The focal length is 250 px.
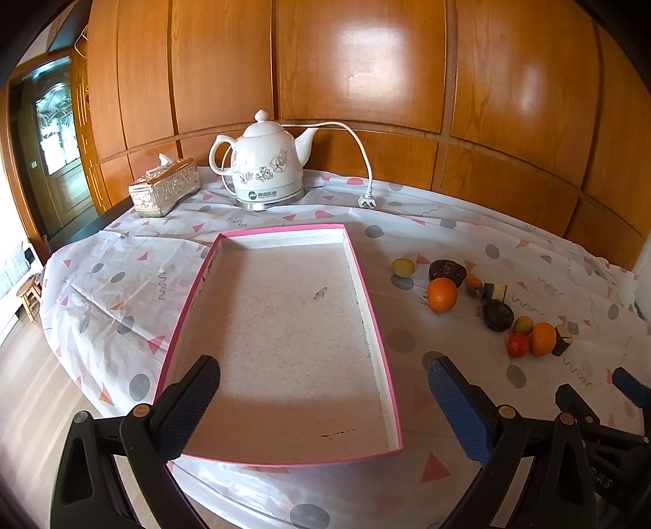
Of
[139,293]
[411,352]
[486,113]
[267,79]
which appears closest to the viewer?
[411,352]

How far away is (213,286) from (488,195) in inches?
22.00

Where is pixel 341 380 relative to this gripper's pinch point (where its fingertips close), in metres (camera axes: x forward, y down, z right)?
(0.072, 0.048, 0.016)

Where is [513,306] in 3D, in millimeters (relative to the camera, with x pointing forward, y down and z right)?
(276, 32, 267)

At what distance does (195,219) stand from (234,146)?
166 millimetres

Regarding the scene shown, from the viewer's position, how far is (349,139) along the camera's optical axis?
1.574 feet

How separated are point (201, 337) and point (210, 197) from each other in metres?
0.421

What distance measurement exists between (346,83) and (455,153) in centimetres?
27.0

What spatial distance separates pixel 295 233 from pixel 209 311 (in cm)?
16.3

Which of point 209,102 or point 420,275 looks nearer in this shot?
point 420,275

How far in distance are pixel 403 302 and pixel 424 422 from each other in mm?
139

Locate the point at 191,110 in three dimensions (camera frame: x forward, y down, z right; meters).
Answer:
(0.527, -0.507, -0.388)

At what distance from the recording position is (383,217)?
0.394 metres

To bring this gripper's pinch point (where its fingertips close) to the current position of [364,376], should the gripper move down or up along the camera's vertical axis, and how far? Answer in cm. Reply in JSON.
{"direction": "down", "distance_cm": 4.6}

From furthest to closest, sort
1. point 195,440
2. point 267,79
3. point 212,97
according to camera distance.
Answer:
point 212,97 → point 267,79 → point 195,440

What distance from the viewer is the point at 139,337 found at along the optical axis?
0.229 meters

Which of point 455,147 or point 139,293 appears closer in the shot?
point 139,293

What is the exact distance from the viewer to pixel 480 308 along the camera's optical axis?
270 millimetres

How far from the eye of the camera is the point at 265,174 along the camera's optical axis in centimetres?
42.1

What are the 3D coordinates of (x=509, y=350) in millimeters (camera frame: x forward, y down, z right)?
(214, 74, 206)

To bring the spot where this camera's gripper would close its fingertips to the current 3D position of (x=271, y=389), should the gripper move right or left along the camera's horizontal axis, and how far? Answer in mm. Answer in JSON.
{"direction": "left", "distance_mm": 44}

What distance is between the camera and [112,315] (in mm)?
252

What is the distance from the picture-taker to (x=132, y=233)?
0.436 metres

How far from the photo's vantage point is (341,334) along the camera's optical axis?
0.239 m

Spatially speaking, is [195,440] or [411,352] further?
[411,352]

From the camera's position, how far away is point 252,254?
343 mm

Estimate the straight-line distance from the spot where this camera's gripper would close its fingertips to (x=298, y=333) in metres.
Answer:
0.114
